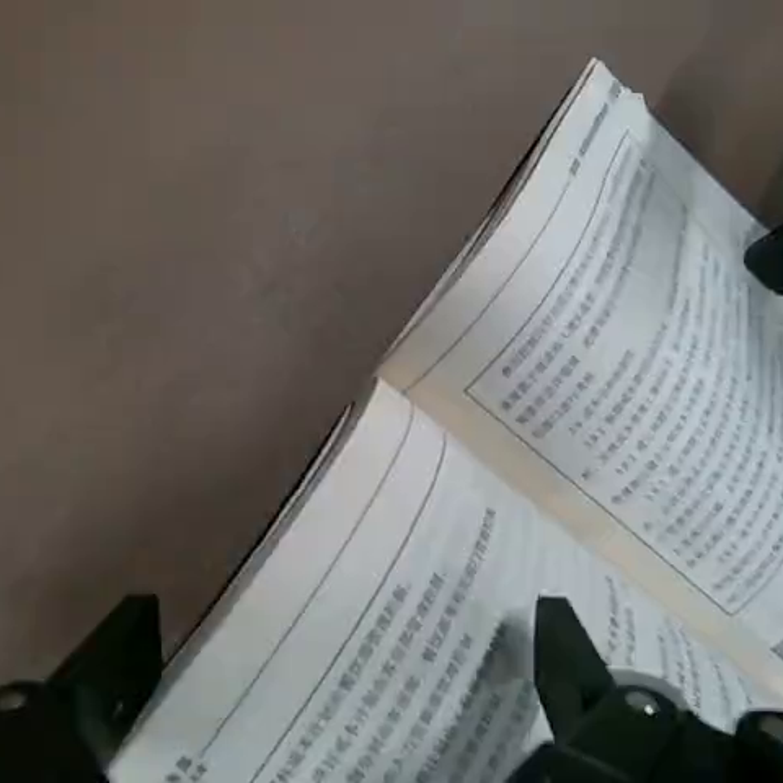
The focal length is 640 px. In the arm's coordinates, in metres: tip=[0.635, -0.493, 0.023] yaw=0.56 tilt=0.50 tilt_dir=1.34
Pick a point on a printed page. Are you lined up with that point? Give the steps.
Printed page: at (703, 420)
Where the gripper would land: (352, 605)
Error right in the picture ≈ 0.113 m
Error up in the picture ≈ 0.053 m
Picture right, in the arm's axes = (cos(yaw), sin(yaw)) = (cos(0.56), sin(0.56)) = (0.847, 0.531)
Picture up, in the arm's axes = (-sin(yaw), cos(yaw)) = (-0.531, 0.847)
Move = error right × picture right + error up × picture up = 0.113 × (0.847, 0.531) + 0.053 × (-0.531, 0.847) = (0.068, 0.105) m
New position = tip + move = (0.635, -0.493) + (0.068, 0.105) = (0.703, -0.388) m
Distance to move = √(0.068² + 0.105²) = 0.125 m
Lined up (within 0.02 m)? 0.125 ≥ 0.02, so no
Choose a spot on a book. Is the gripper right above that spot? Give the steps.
Book: at (646, 439)
Where the gripper would land: (352, 605)
Error right in the picture ≈ 0.091 m
Error up in the picture ≈ 0.046 m
Picture right, in the arm's axes = (cos(yaw), sin(yaw)) = (cos(0.56), sin(0.56)) = (0.847, 0.531)
Picture up, in the arm's axes = (-sin(yaw), cos(yaw)) = (-0.531, 0.847)
Move = error right × picture right + error up × picture up = 0.091 × (0.847, 0.531) + 0.046 × (-0.531, 0.847) = (0.053, 0.087) m
New position = tip + move = (0.635, -0.493) + (0.053, 0.087) = (0.688, -0.406) m
Distance to move = √(0.053² + 0.087²) = 0.102 m
Lined up (within 0.02 m)? 0.102 ≥ 0.02, so no
